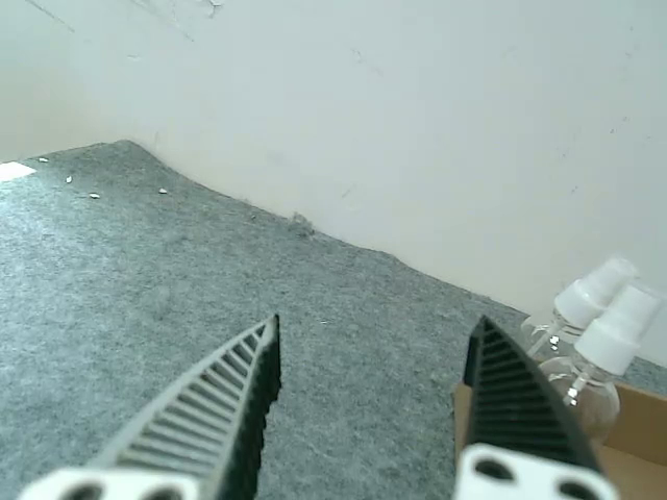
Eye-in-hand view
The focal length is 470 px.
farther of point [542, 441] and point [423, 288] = point [423, 288]
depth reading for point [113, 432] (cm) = 25.3
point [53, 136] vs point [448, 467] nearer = point [448, 467]
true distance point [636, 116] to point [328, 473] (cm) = 35.4
